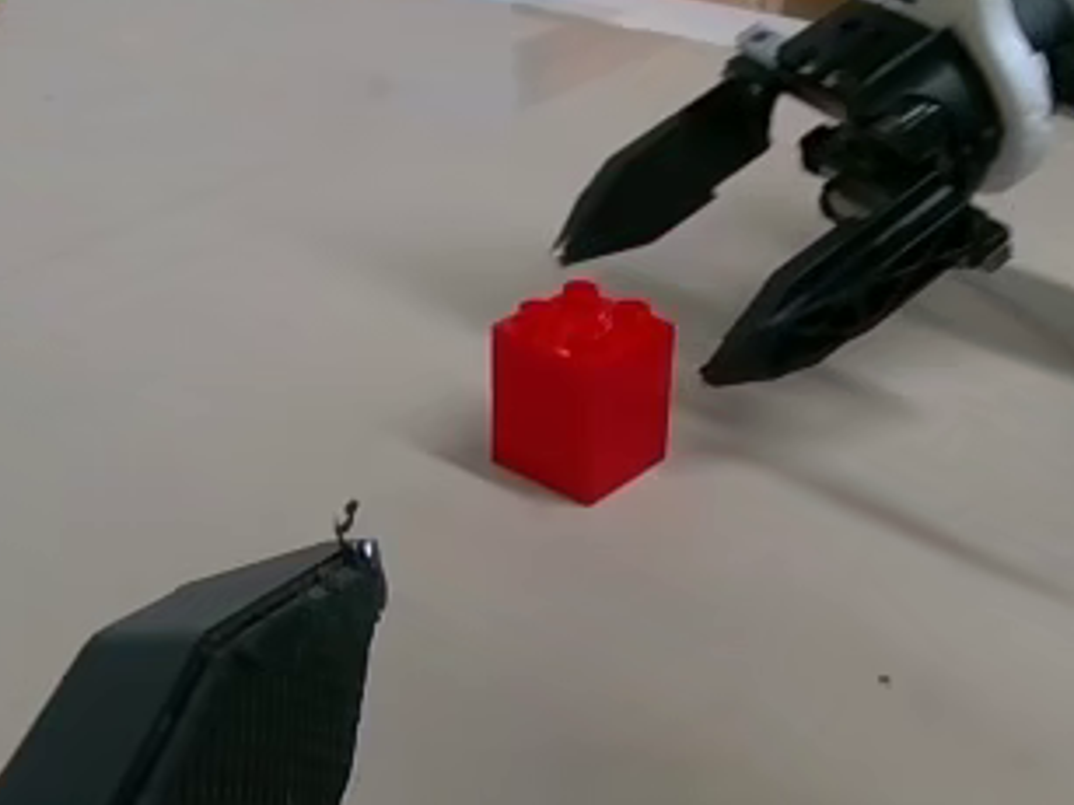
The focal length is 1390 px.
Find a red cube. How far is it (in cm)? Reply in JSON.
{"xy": [582, 358], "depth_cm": 30.6}
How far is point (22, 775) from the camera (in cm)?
6.7
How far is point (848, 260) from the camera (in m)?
0.34
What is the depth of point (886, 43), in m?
0.35
